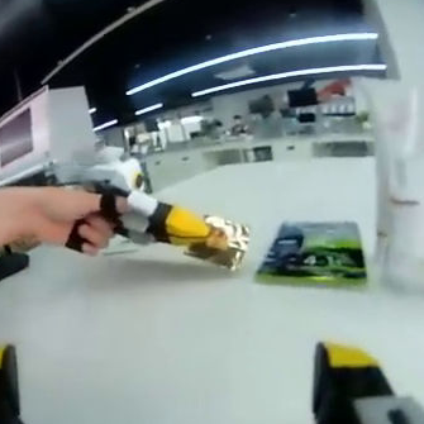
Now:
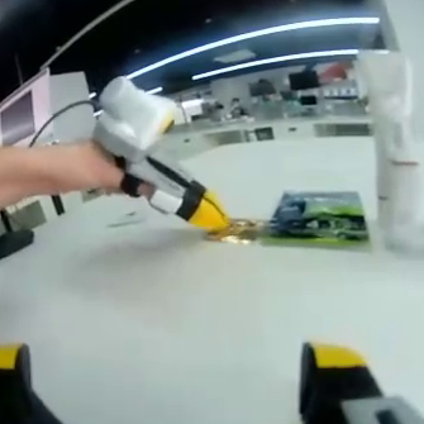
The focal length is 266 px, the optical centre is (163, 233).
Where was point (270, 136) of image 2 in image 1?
[268, 155]
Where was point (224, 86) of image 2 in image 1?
[224, 103]
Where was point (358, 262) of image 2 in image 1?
[356, 301]
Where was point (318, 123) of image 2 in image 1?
[316, 141]
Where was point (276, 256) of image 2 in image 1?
[272, 294]
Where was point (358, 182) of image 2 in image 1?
[357, 211]
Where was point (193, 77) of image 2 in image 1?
[192, 94]
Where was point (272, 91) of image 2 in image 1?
[271, 108]
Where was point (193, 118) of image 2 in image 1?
[191, 135]
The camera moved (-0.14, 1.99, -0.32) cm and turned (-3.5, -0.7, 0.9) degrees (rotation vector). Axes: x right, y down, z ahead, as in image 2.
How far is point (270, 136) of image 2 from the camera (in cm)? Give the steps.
Same point in image 1: (268, 155)
Lens distortion: too large to triangulate
Depth by eye ≈ 221.1 cm
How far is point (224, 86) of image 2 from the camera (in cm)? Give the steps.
Same point in image 1: (224, 103)
Lens distortion: too large to triangulate
Depth by eye ≈ 414.7 cm
